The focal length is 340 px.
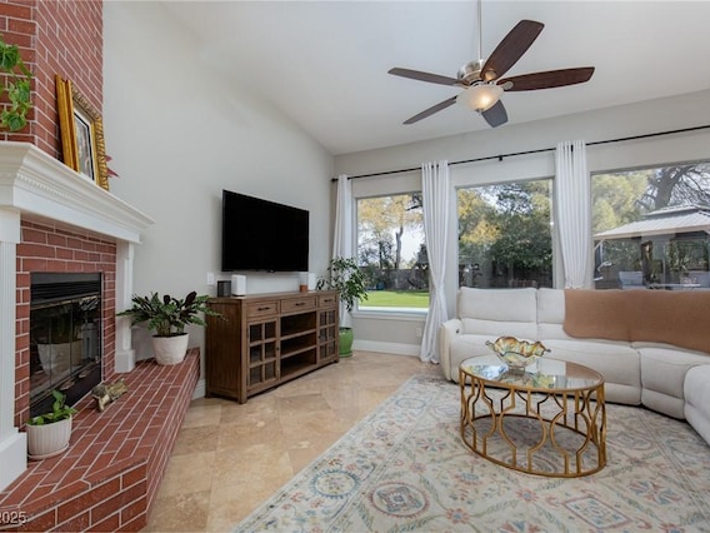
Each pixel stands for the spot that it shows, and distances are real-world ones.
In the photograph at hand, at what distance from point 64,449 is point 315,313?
8.38ft

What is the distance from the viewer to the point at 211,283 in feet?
10.2

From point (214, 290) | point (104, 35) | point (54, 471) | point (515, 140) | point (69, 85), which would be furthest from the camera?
point (515, 140)

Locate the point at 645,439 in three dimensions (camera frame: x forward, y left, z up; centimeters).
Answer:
(215, -186, -111)

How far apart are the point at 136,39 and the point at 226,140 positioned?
97cm

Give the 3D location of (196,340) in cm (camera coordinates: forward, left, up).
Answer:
(299, 140, -66)

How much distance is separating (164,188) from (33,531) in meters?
2.25

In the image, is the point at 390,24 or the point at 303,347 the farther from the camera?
the point at 303,347

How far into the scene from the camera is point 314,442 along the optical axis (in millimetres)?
2155

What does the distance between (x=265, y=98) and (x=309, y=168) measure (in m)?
1.04

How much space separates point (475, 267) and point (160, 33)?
3961 mm

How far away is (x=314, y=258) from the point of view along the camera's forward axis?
463cm

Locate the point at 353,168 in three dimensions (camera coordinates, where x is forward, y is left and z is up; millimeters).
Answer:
(5008, 28, 1458)

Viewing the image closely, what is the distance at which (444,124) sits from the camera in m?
4.06

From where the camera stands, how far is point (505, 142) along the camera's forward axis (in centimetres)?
409

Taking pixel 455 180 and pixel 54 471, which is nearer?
pixel 54 471

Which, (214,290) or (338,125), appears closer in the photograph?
(214,290)

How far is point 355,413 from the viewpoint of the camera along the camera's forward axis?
103 inches

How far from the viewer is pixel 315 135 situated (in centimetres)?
455

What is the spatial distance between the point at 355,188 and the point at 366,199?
0.23 m

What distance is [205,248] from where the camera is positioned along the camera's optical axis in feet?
10.0

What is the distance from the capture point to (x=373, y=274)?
491cm

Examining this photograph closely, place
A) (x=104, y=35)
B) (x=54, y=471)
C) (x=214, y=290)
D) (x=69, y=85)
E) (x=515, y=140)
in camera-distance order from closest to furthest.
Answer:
1. (x=54, y=471)
2. (x=69, y=85)
3. (x=104, y=35)
4. (x=214, y=290)
5. (x=515, y=140)
